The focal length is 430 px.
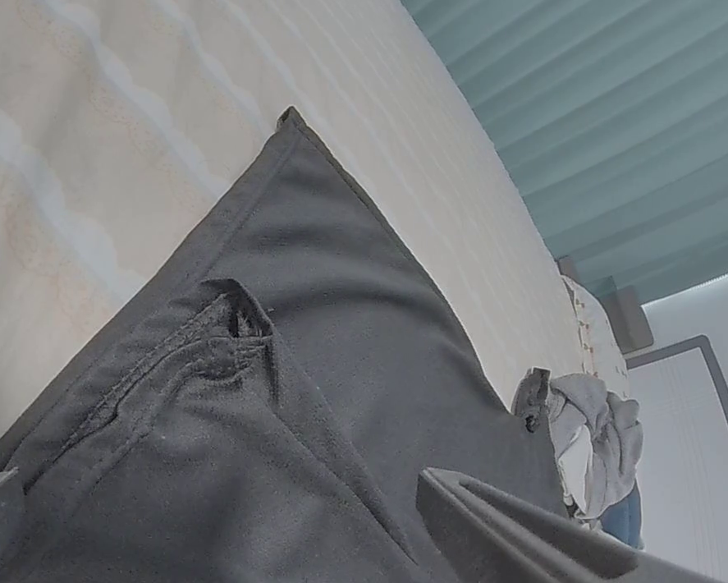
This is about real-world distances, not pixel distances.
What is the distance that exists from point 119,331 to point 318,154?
0.638ft

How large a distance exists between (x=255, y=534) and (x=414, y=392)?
16.4cm

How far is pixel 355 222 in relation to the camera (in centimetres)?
29.3

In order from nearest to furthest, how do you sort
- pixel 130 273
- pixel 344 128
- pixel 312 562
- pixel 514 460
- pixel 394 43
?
pixel 130 273 → pixel 312 562 → pixel 344 128 → pixel 514 460 → pixel 394 43

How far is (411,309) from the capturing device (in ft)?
1.056

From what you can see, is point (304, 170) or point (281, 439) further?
point (304, 170)

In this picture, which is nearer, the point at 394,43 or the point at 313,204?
the point at 313,204

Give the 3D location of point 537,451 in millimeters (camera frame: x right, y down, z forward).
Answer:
(218, 190, 517)

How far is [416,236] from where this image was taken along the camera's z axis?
0.397 m

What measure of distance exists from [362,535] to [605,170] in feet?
5.678

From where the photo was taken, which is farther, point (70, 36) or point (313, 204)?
point (313, 204)

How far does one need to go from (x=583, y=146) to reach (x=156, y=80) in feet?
5.492

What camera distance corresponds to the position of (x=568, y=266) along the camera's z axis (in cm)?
177.2

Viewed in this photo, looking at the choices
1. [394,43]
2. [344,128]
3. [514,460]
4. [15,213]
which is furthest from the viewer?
[394,43]

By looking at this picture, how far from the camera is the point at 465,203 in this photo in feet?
2.010

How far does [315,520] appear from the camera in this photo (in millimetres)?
172

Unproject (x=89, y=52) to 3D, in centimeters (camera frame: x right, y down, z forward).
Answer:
(-11.8, -11.2, 14.9)

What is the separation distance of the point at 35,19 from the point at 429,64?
2.949 feet

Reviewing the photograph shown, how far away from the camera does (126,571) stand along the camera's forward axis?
0.331ft

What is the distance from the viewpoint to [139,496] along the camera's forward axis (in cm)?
11.3

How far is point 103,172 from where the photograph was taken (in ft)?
0.462

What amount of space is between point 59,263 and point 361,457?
173mm

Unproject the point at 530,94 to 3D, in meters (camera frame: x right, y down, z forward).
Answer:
(0.617, -0.665, 1.448)
